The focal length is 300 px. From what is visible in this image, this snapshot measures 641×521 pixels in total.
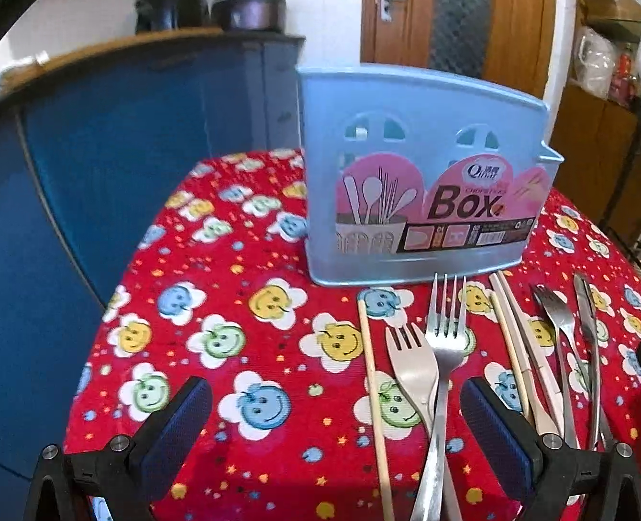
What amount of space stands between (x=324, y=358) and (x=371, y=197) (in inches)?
3.77

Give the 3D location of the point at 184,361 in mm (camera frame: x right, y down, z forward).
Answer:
(-86, 60, 163)

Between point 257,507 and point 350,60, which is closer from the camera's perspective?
point 257,507

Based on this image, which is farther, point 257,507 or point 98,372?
point 98,372

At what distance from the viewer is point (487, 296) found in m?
0.196

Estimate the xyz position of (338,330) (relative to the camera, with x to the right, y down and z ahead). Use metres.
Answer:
(0.011, 0.043, 0.178)

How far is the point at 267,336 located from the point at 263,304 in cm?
2.8

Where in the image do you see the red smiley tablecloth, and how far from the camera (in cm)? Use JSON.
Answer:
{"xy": [258, 301], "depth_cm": 20.0}

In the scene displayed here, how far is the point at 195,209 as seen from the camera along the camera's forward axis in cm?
29.7

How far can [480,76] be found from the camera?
39.78 inches

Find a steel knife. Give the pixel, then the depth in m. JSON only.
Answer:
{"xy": [588, 329], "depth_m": 0.160}

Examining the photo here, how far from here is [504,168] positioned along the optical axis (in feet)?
0.475

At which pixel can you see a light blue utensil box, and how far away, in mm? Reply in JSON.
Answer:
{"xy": [421, 177], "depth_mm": 153}

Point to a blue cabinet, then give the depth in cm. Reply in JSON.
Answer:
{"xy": [105, 157], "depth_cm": 40.6}

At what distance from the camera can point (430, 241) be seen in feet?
0.612

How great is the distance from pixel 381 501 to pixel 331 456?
0.034 m

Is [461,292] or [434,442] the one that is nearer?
[434,442]

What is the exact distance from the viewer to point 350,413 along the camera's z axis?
138mm

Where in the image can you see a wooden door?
(454, 17)

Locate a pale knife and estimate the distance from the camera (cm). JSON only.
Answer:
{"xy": [531, 348], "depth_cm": 15.2}

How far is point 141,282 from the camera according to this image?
218mm

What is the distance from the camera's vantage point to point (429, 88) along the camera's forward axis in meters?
0.121

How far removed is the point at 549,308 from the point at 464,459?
13.7 cm
